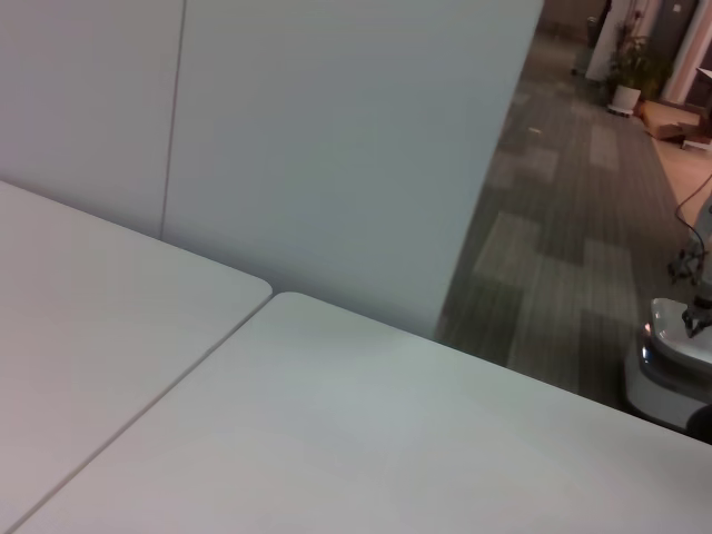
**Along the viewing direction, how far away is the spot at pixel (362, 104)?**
Close to 0.766 m.

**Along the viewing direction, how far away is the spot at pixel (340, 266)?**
Close to 0.854 m.

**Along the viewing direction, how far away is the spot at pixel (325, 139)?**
Close to 0.795 m.

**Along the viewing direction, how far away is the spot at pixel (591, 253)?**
Close to 3.219 m.

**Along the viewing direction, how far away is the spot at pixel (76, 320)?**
Close to 0.705 m.

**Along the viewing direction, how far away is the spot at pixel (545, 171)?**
Close to 4.294 m.

